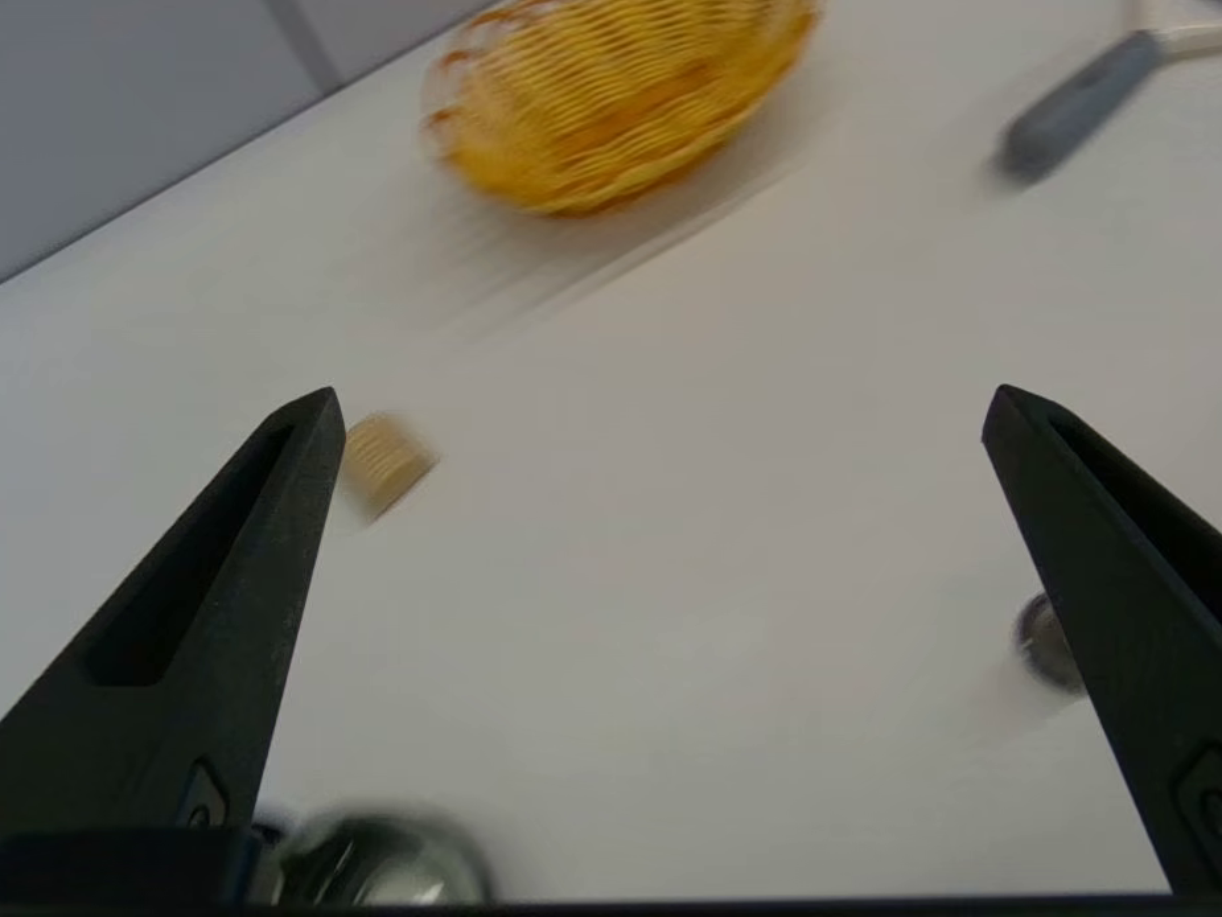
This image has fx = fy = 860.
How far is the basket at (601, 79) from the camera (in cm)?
38.1
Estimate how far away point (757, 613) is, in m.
0.31
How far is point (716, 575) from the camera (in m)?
0.32
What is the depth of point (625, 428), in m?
0.35
